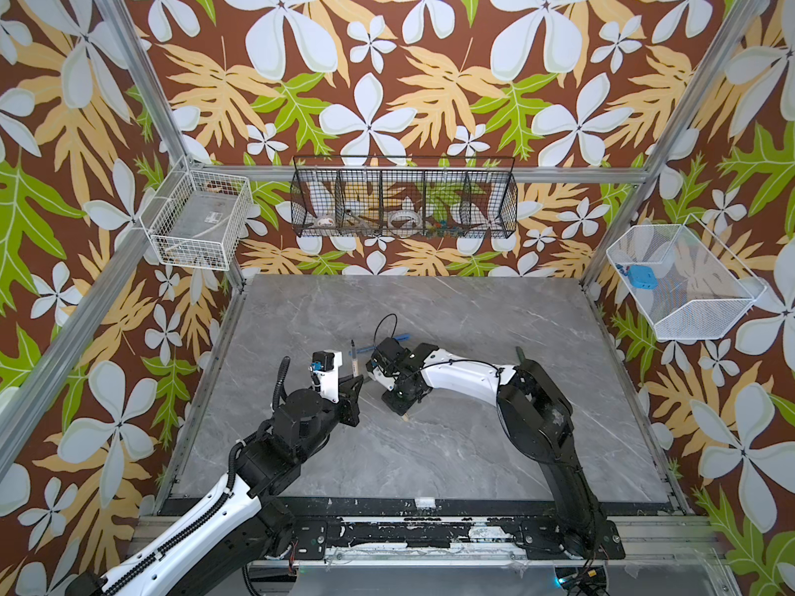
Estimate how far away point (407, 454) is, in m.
0.871
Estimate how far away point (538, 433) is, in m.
0.536
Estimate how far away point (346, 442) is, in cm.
89.2
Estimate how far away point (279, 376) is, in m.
0.537
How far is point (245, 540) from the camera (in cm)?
60.1
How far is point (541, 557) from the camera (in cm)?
73.0
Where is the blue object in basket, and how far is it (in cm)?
(643, 277), 86.9 cm
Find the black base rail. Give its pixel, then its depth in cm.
(324, 529), 76.6 cm
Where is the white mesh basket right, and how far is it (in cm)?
(661, 265), 90.3 cm
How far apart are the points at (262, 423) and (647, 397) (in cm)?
97.5
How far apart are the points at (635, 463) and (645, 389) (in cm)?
22.6
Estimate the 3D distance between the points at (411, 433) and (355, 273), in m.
0.575
